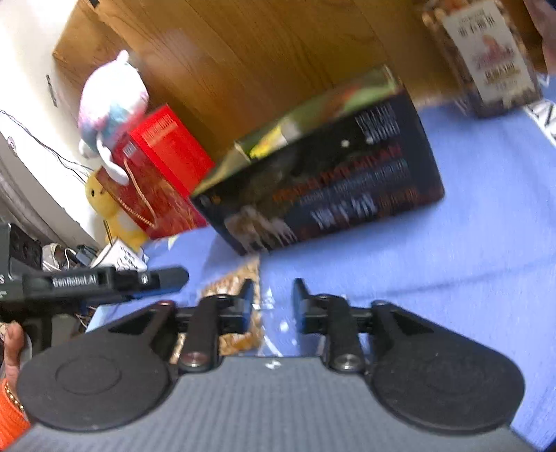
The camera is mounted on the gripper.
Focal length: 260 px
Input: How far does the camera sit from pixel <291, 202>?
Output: In this image, the depth of pixel <291, 202> is roughly 7.5 inches.
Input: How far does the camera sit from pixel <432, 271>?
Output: In this image, the depth of pixel <432, 271> is roughly 4.6 inches.
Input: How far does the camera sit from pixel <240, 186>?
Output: In this image, the depth of pixel <240, 186> is roughly 7.8 inches.
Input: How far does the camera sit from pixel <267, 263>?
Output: In this image, the depth of pixel <267, 263> is roughly 8.8 inches.
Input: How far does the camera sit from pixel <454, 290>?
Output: In this image, the depth of pixel <454, 290> is roughly 4.0 inches.
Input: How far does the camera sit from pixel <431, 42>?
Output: In this image, the depth of pixel <431, 42> is roughly 8.2 inches.
